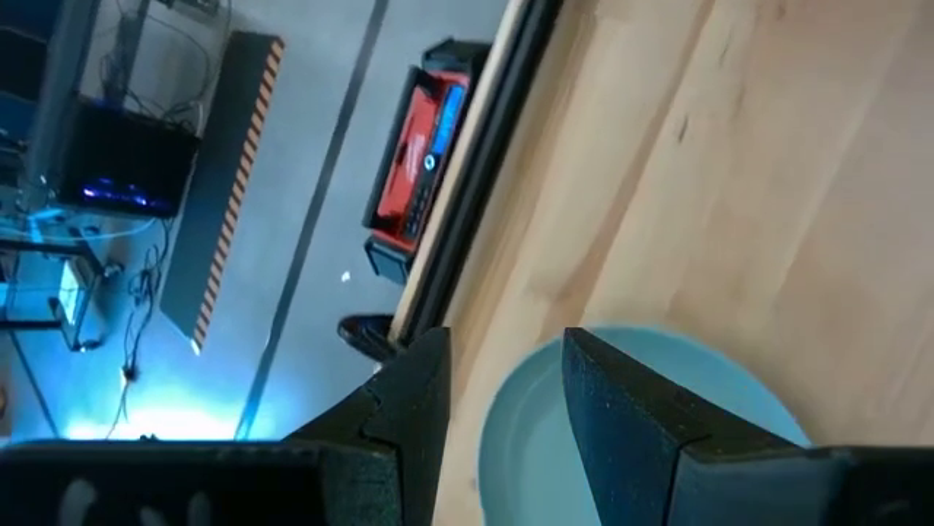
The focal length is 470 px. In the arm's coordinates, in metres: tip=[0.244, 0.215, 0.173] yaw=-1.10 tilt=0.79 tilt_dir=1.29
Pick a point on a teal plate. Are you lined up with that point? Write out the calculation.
Teal plate: at (533, 479)
Where the gripper would land if lowered straight down: (684, 344)
Offset right in the picture ≈ -0.099 m
Offset up in the picture ≈ -0.084 m
Picture right, in the arm's axes = (cos(yaw), sin(yaw)) = (cos(-1.10), sin(-1.10)) = (0.454, -0.891)
Picture up, in the arm's axes = (-sin(yaw), cos(yaw)) = (0.891, 0.454)
Move = offset right · picture right + offset up · picture up = -0.099 · (0.454, -0.891) + (-0.084) · (0.891, 0.454) = (-0.120, 0.050) m
Goal = tip + move = (0.244, 0.215) + (-0.120, 0.050) = (0.124, 0.265) m
Length of the move = √((-0.120)² + 0.050²) = 0.130 m
Lined up (within 0.02 m)? 0.130 ≥ 0.02, so no
